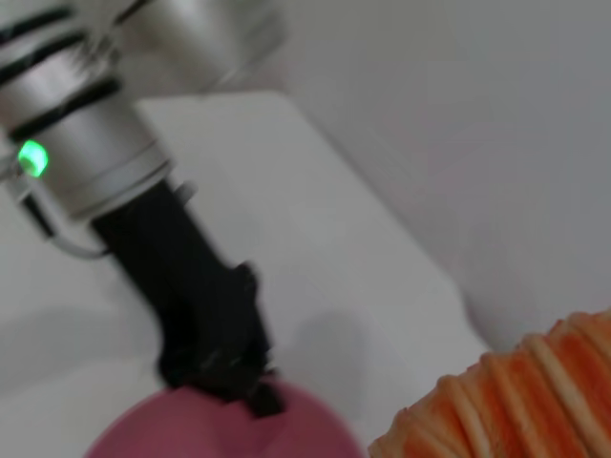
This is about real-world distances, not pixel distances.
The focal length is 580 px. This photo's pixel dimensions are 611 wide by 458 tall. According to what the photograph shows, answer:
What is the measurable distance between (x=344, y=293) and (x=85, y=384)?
0.22 m

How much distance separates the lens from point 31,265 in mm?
460

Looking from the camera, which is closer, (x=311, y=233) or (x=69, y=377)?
(x=69, y=377)

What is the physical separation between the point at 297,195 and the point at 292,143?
95 mm

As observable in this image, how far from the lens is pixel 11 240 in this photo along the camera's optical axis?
0.47 m

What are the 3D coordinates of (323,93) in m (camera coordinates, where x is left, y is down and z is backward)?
(-0.013, -0.154, -0.654)

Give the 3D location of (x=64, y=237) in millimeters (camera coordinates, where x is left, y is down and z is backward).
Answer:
(208, 6, -489)

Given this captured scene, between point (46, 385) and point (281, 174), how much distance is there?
1.050 feet

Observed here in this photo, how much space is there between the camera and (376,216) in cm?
59.8

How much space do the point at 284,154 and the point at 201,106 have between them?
123 millimetres

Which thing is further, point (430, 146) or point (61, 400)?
point (430, 146)

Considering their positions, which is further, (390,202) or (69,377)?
(390,202)

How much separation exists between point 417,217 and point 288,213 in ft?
0.41

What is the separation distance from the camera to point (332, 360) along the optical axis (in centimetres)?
45.0

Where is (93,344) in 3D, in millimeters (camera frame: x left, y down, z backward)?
(156, 82, -416)

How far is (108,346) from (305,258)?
0.19m

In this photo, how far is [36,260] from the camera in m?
0.47

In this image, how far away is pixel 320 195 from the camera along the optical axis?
607 millimetres

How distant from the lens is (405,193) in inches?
22.50

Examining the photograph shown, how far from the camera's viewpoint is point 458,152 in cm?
49.6

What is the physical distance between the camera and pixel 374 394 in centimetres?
43.5
